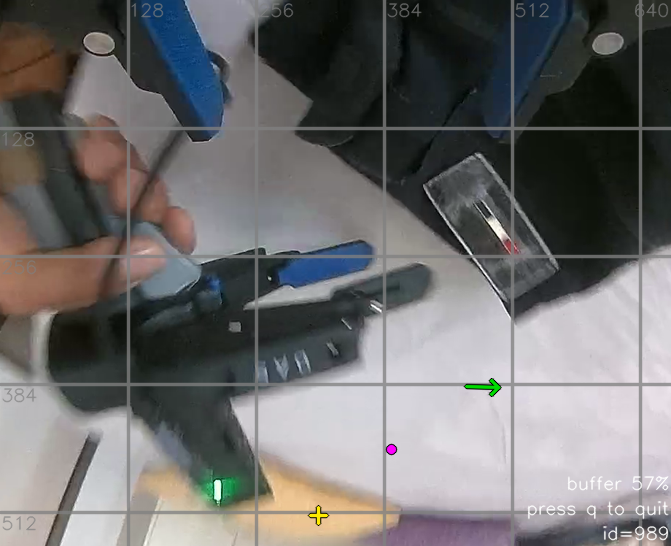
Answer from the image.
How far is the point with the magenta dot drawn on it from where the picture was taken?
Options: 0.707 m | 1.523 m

0.707 m

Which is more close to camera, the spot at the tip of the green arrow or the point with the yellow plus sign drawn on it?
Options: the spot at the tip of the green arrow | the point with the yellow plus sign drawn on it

the spot at the tip of the green arrow

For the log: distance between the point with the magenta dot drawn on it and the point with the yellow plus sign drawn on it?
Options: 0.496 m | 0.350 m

0.350 m

